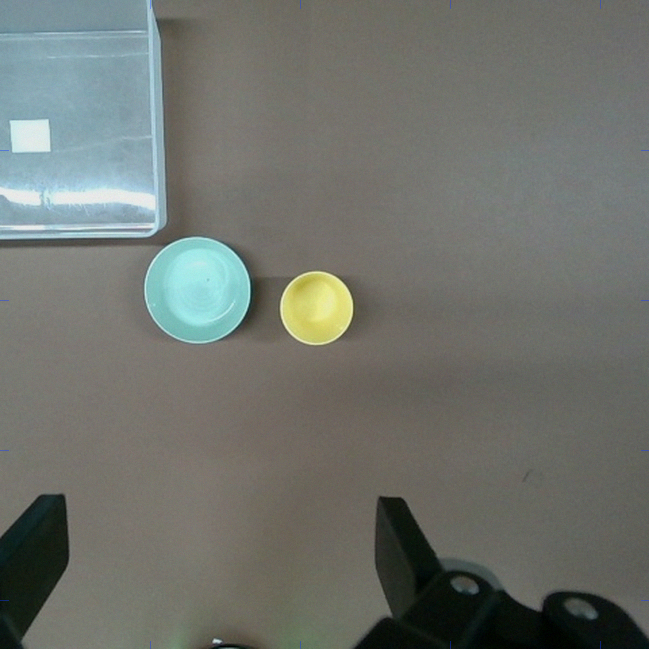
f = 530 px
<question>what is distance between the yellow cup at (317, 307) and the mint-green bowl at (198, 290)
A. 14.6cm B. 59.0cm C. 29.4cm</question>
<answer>A</answer>
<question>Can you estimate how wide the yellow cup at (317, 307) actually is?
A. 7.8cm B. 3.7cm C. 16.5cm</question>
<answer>A</answer>
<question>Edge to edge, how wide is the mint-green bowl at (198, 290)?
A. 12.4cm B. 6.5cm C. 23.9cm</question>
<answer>A</answer>
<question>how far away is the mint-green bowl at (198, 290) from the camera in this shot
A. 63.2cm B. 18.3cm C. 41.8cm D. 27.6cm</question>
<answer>A</answer>
